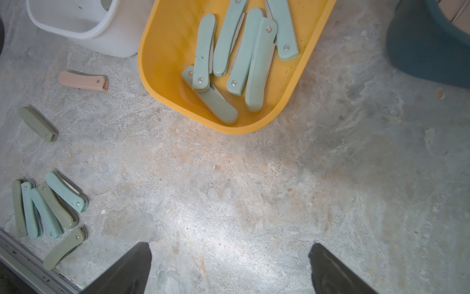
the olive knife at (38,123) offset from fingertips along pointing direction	236 millimetres
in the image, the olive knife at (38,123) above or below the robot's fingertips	above
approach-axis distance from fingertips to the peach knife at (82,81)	238 millimetres
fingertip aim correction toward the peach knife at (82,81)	left by 250 millimetres and up by 67 millimetres
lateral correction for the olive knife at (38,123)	left
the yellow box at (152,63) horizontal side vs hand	left
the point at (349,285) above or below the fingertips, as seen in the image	below
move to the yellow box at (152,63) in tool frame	left by 88 millimetres, up by 91 millimetres and forward by 146 millimetres
